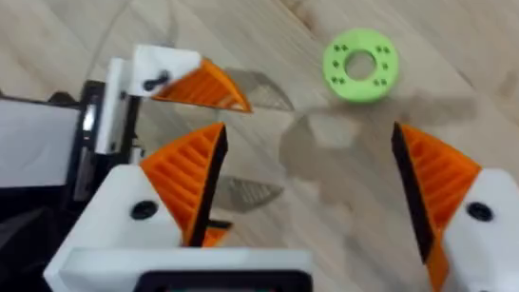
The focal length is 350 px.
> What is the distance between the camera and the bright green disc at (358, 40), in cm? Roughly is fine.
41 cm, roughly.
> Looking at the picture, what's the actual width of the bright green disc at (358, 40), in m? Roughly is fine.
0.09 m, roughly.
